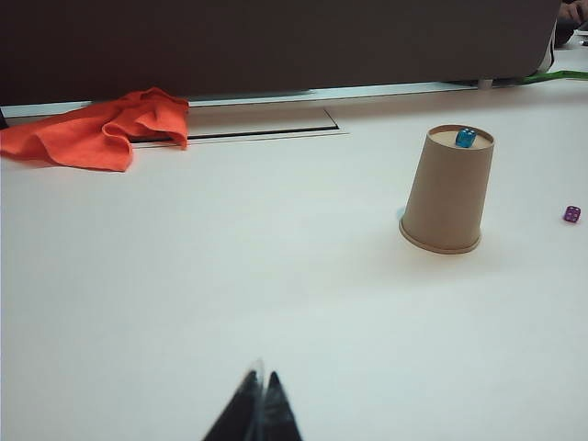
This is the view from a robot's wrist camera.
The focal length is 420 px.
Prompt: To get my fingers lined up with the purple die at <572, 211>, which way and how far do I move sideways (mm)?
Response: right 266

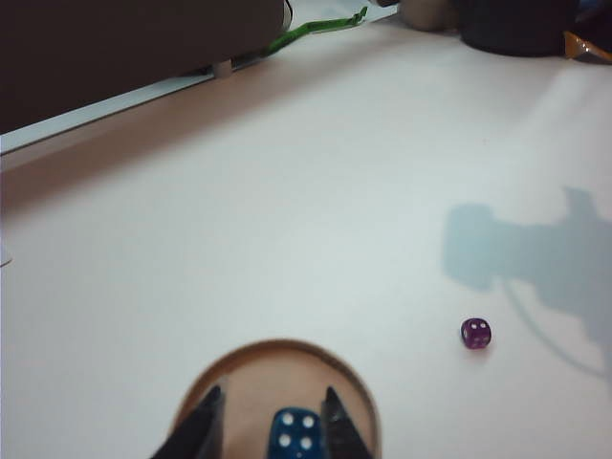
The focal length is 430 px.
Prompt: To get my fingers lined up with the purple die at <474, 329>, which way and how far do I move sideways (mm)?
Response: right 93

